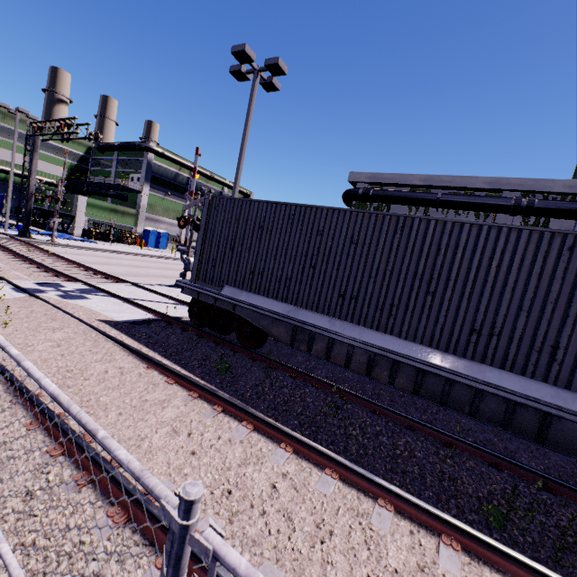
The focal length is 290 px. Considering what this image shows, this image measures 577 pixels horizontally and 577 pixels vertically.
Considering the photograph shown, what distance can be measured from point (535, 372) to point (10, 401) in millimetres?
7855

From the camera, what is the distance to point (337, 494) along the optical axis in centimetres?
367

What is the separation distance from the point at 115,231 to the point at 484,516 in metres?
45.5

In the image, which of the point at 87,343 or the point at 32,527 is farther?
the point at 87,343

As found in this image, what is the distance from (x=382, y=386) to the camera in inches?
300

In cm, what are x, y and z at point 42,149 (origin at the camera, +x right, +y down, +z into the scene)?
(-3776, -2141, 4434)

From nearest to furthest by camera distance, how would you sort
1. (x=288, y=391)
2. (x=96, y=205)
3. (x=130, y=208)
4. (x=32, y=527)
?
(x=32, y=527)
(x=288, y=391)
(x=96, y=205)
(x=130, y=208)

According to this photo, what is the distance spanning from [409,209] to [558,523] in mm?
21135

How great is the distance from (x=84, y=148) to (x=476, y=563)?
6421 centimetres

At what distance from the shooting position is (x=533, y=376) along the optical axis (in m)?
4.64

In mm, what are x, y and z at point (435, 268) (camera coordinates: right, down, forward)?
(2726, -377, 5367)

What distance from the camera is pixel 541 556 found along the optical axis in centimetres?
341

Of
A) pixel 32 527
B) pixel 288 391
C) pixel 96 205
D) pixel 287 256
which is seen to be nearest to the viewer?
pixel 32 527

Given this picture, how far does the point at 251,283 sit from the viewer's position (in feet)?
24.7

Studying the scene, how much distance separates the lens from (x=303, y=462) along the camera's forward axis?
4.10 meters

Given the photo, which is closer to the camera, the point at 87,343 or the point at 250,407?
the point at 250,407

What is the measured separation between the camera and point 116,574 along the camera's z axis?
236cm

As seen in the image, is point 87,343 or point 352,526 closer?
point 352,526

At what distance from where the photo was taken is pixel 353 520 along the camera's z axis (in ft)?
11.0

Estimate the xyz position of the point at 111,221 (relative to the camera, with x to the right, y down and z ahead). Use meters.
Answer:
(-24.41, -9.25, 39.75)

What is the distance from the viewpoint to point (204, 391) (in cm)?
526

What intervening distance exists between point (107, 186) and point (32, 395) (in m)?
46.8

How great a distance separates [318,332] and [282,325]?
1026 millimetres
